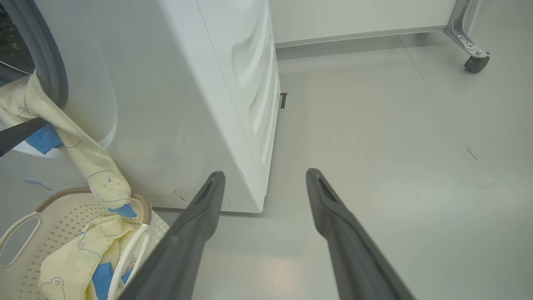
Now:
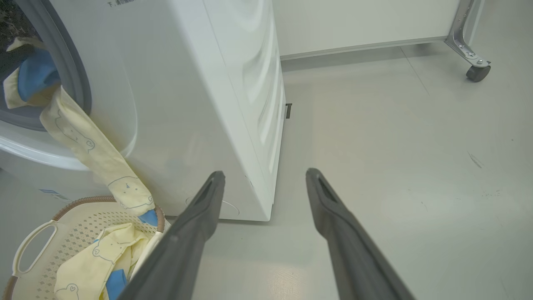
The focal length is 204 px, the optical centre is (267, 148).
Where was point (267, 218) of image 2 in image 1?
[259, 210]
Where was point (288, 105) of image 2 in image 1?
[283, 94]
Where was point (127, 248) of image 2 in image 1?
[114, 241]
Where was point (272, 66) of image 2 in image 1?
[266, 51]
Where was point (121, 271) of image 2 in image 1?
[108, 264]
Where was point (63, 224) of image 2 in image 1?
[48, 216]
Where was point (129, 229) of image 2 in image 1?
[117, 221]
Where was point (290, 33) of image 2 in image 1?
[286, 20]
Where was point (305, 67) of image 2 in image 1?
[301, 56]
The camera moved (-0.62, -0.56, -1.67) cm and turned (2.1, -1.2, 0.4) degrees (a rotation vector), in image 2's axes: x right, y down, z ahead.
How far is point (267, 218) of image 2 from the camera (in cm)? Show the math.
Same point in image 1: (259, 210)
Lens distortion: small
Corrected for the turn = (259, 210) rotated by (-2.1, 1.2, -0.4) degrees = (264, 218)
Parallax in x = 264 − 267 = -3 px, too small to triangulate
Depth ≈ 42.2 cm
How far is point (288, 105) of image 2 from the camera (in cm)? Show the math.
Same point in image 1: (283, 94)
Lens distortion: small
Corrected for the turn = (283, 94) rotated by (-2.1, 1.2, -0.4) degrees = (287, 102)
Parallax in y = 102 − 105 = -3 px, too small to triangulate
Depth ≈ 72.8 cm
